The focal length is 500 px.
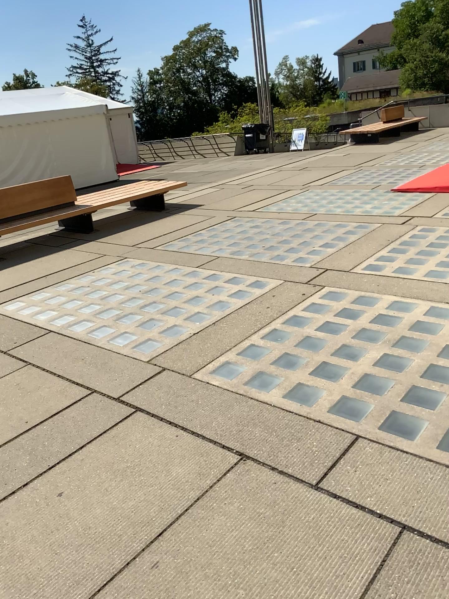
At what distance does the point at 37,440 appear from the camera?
2.59 metres

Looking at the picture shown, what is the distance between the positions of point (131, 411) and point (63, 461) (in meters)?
0.47

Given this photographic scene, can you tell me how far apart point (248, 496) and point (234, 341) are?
4.84ft

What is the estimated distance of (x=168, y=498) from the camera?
2082 millimetres

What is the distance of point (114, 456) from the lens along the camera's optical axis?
239 centimetres

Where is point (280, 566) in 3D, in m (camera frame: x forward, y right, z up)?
(1.71, 0.20, -0.94)

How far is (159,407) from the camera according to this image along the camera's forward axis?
9.04ft

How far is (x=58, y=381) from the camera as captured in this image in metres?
3.16

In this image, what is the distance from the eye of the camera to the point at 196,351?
3.35 meters

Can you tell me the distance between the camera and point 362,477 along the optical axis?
80.9 inches

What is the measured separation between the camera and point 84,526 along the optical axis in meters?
1.99

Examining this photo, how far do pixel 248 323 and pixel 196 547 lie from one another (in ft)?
6.76

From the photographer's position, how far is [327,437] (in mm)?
2320

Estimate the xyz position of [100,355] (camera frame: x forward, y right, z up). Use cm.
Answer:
(343, -85, -43)

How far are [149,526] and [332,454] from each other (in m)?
0.84

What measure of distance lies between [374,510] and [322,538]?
0.24m

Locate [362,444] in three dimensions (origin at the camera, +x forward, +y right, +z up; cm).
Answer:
(223, 62, -68)
